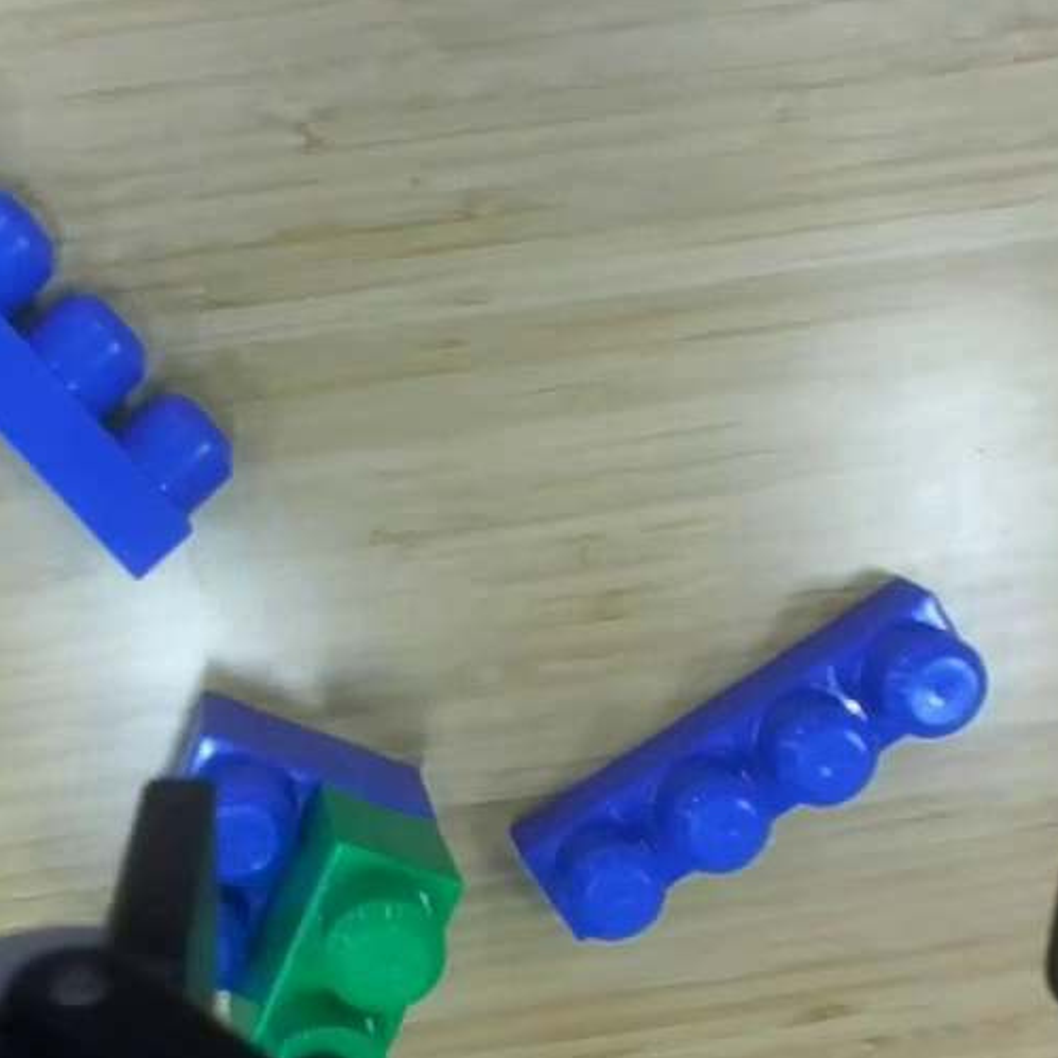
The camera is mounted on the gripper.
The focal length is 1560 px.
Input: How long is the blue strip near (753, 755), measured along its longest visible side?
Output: About 4.8 inches.
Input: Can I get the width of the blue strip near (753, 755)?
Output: About 1.4 inches.
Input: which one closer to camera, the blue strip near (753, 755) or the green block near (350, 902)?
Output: The green block.
